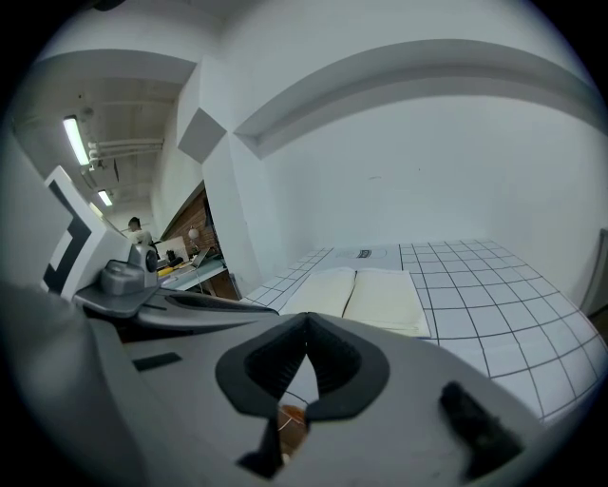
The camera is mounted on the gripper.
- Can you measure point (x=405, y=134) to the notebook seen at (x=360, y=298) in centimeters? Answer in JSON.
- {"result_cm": 59.1}
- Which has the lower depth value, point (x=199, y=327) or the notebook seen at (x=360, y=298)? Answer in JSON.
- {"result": "point (x=199, y=327)"}
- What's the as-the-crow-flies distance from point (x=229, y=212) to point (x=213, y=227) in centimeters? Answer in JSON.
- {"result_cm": 41.0}
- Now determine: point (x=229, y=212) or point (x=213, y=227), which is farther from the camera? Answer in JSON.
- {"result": "point (x=213, y=227)"}
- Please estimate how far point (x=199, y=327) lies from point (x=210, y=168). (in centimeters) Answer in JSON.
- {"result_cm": 100.9}
